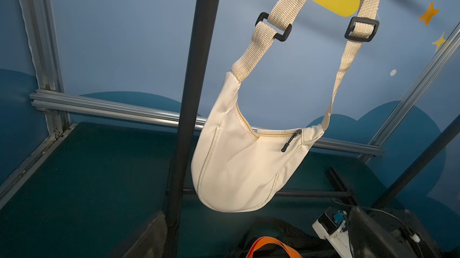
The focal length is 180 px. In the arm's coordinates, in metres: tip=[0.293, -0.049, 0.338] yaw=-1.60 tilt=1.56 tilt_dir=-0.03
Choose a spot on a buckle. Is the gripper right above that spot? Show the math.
Buckle: pixel (356, 19)
Going straight down, the gripper lands: below the image
Error right in the image ~ 0.087 m
Error up in the image ~ 0.177 m
Image right, in the arm's axes = (cos(yaw), sin(yaw)) = (cos(-1.60), sin(-1.60)) = (-0.029, -1.000)
Image up, in the arm's axes = (-sin(yaw), cos(yaw)) = (1.000, -0.029)
Move = error right * image right + error up * image up = 0.087 * (-0.029, -1.000) + 0.177 * (1.000, -0.029) = (0.174, -0.092) m
New position = tip + move = (0.293, -0.049) + (0.174, -0.092) = (0.467, -0.141) m
Length of the move = sqrt(0.174**2 + (-0.092)**2) = 0.197 m
Lined up (within 0.02 m)? 0.197 >= 0.02, so no
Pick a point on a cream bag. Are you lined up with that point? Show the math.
Cream bag: pixel (244, 162)
Going straight down, the gripper lands: below the image
Error right in the image ~ 0.023 m
Error up in the image ~ 0.166 m
Image right, in the arm's axes = (cos(yaw), sin(yaw)) = (cos(-1.60), sin(-1.60)) = (-0.029, -1.000)
Image up, in the arm's axes = (-sin(yaw), cos(yaw)) = (1.000, -0.029)
Move = error right * image right + error up * image up = 0.023 * (-0.029, -1.000) + 0.166 * (1.000, -0.029) = (0.165, -0.028) m
New position = tip + move = (0.293, -0.049) + (0.165, -0.028) = (0.458, -0.077) m
Length of the move = sqrt(0.165**2 + (-0.028)**2) = 0.167 m
Lined up (within 0.02 m)? 0.167 >= 0.02, so no
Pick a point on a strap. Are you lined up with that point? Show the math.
Strap: pixel (264, 240)
Going straight down, the gripper lands: below the image
Error right in the image ~ 0.120 m
Error up in the image ~ 0.155 m
Image right, in the arm's axes = (cos(yaw), sin(yaw)) = (cos(-1.60), sin(-1.60)) = (-0.029, -1.000)
Image up, in the arm's axes = (-sin(yaw), cos(yaw)) = (1.000, -0.029)
Move = error right * image right + error up * image up = 0.120 * (-0.029, -1.000) + 0.155 * (1.000, -0.029) = (0.152, -0.124) m
New position = tip + move = (0.293, -0.049) + (0.152, -0.124) = (0.445, -0.173) m
Length of the move = sqrt(0.152**2 + (-0.124)**2) = 0.196 m
Lined up (within 0.02 m)? 0.196 >= 0.02, so no
